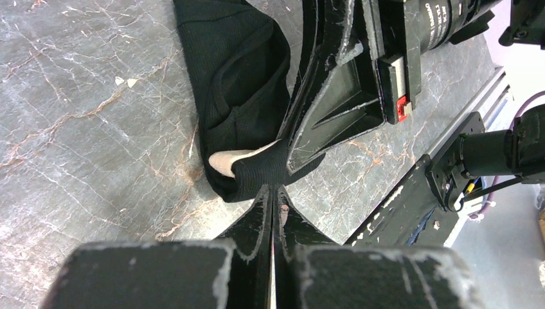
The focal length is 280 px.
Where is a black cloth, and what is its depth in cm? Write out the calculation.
Pixel: (235, 45)
Edges: (196, 104), (285, 76)
Apparent size = √((285 - 196)² + (104 - 76)²) = 93 px
Actual size ≈ 7.1 cm
Depth = focal length · actual size / apparent size = 280 · 7.1 / 93 = 21.4 cm
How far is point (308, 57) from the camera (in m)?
0.185
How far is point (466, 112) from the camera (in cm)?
46.0
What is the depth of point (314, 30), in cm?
17.5
